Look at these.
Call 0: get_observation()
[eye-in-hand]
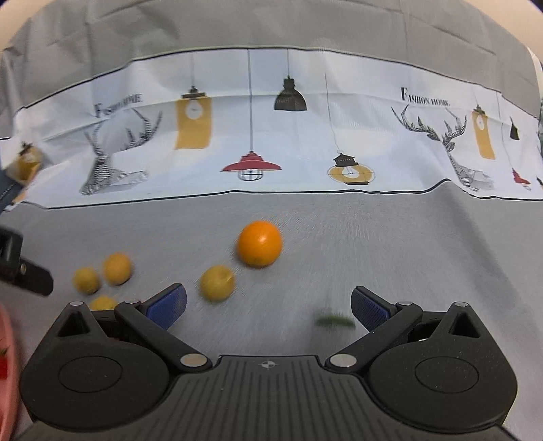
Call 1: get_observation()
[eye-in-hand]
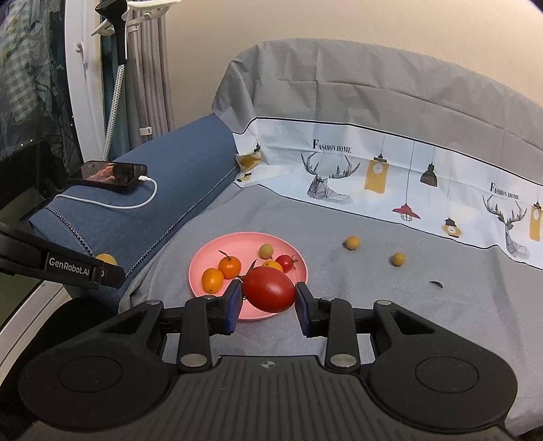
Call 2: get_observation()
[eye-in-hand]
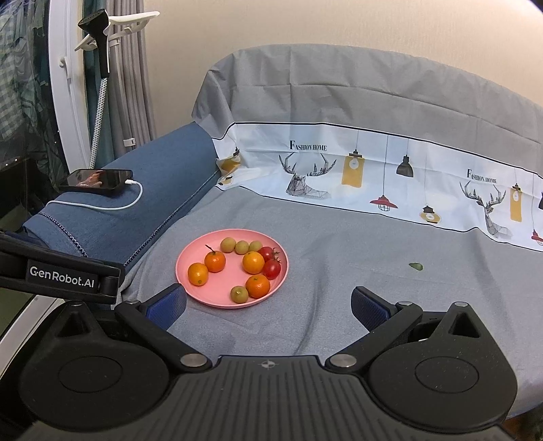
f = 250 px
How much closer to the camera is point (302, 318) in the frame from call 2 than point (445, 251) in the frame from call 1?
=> 4.6 inches
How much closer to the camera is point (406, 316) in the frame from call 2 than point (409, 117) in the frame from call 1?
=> 20.5 inches
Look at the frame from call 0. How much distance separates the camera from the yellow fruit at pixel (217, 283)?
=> 7.3 inches
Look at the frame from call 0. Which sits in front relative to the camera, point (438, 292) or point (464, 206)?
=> Point (438, 292)
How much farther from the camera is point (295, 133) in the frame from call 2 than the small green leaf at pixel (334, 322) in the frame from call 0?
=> 22.5 inches
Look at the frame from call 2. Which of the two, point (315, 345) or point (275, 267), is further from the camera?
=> Point (275, 267)
